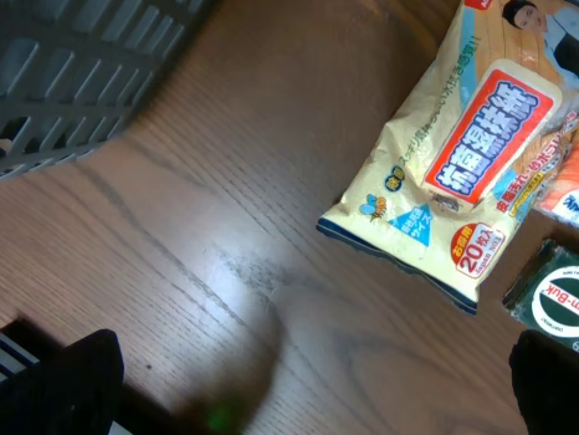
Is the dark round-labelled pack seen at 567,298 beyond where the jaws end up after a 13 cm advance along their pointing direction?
yes
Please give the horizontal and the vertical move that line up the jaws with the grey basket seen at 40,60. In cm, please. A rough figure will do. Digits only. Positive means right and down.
[-11, -6]
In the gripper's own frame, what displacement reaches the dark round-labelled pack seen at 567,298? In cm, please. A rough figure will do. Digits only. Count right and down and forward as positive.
[18, 11, 16]
